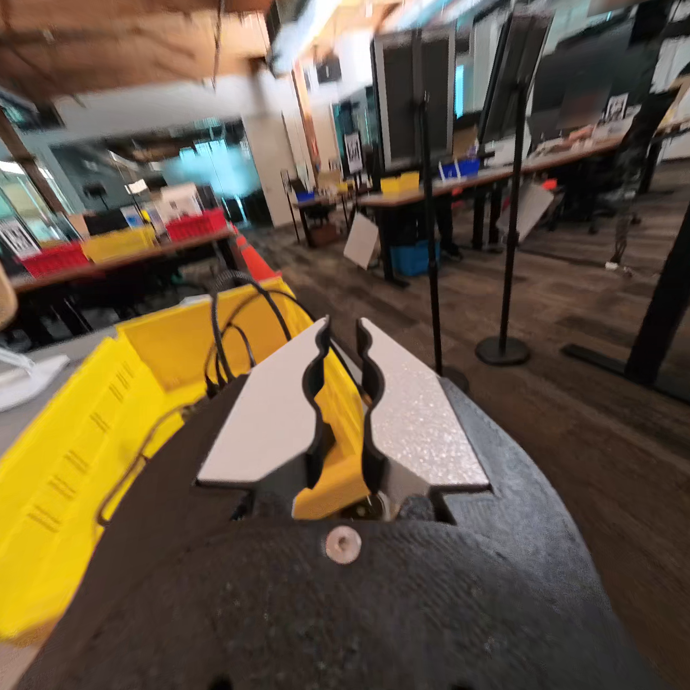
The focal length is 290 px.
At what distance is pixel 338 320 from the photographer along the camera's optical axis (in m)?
2.142

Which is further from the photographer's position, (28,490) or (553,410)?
(553,410)

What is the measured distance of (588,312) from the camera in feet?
5.321

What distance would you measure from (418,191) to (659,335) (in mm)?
1660

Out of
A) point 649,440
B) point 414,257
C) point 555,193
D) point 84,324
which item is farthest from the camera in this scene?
point 555,193

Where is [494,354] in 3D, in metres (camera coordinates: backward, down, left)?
(-1.423, 0.045, -0.734)

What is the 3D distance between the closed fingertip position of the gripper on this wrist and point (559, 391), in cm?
137.1

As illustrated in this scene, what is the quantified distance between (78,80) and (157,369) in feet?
23.934

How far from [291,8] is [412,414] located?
542.2 centimetres

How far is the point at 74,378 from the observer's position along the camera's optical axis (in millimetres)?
255

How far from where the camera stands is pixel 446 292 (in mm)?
2202

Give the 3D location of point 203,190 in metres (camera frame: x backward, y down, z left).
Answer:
(-3.023, -1.612, 1.480)

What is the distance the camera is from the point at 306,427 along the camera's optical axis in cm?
7.6

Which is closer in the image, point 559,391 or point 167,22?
point 559,391

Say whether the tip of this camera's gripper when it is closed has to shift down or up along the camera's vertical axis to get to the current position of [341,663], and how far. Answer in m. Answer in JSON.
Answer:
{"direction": "down", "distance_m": 0.057}

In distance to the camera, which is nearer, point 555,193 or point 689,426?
point 689,426

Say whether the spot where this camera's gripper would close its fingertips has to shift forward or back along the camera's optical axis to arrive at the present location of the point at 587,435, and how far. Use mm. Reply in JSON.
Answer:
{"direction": "forward", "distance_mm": 845}

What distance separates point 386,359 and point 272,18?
5.732m

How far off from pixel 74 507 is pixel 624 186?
3.846m

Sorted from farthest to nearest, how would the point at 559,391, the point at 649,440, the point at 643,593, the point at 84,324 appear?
1. the point at 84,324
2. the point at 559,391
3. the point at 649,440
4. the point at 643,593

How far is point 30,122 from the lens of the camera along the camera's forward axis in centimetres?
477.9

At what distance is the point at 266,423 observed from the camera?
0.254 ft

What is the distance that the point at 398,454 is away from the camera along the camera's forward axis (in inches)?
2.74

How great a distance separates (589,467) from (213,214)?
6.747 ft

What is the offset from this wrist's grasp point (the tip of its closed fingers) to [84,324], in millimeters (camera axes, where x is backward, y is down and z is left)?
(-1770, -120, 1730)

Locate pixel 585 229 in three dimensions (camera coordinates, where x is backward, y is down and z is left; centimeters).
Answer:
(-281.0, -111.8, -233.2)

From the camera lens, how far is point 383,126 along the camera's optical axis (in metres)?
0.853
